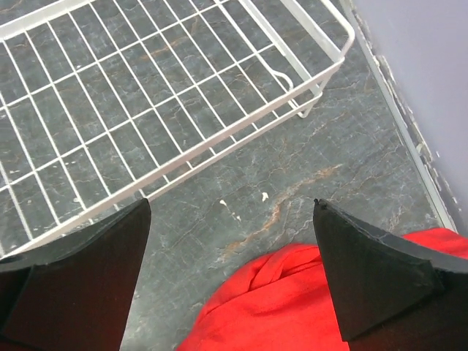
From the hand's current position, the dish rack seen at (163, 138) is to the left.
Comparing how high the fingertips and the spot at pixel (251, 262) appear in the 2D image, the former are higher.
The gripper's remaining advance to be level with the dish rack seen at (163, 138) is 6.6 in.
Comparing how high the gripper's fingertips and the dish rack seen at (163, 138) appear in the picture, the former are lower.
